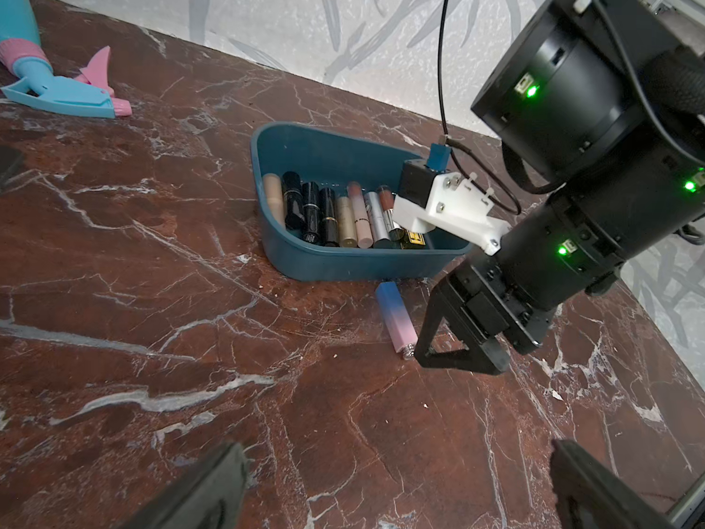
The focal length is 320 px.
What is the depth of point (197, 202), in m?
0.312
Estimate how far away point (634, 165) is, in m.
0.153
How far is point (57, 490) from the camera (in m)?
0.174
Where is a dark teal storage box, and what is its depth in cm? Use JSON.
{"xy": [352, 265], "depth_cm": 30.4}
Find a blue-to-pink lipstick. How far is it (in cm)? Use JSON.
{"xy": [396, 319], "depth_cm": 32.2}
